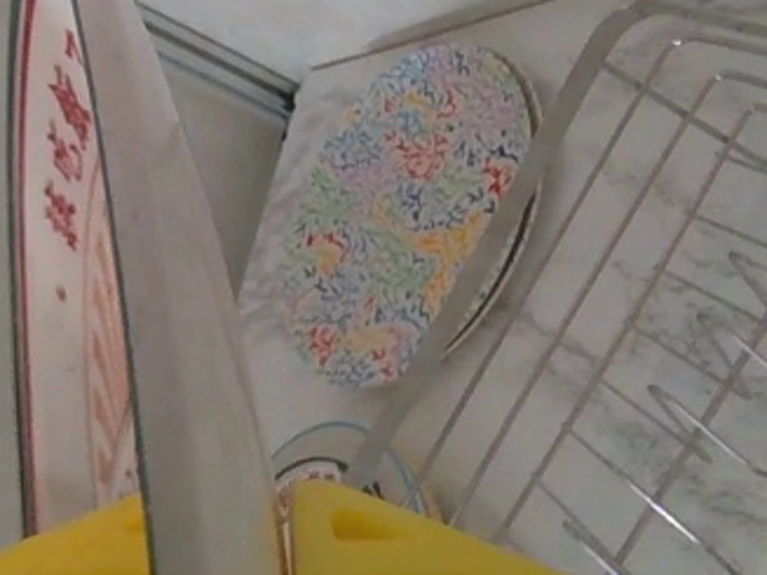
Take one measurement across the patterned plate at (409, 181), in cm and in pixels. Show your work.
Physical size ≈ 25.4 cm
Edge pixels: (305, 361), (483, 48)
Size in pixels = √((483 - 305)² + (361 - 48)²) = 360 px
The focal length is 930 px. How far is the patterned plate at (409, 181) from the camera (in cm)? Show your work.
Depth = focal length · physical size / size in pixels = 930 · 25.4 / 360 = 65.6 cm
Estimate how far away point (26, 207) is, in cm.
19.0
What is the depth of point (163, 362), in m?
0.06
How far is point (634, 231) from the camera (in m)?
0.49
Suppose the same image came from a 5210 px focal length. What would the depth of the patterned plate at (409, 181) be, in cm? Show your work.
Depth = focal length · physical size / size in pixels = 5210 · 25.4 / 360 = 367.6 cm
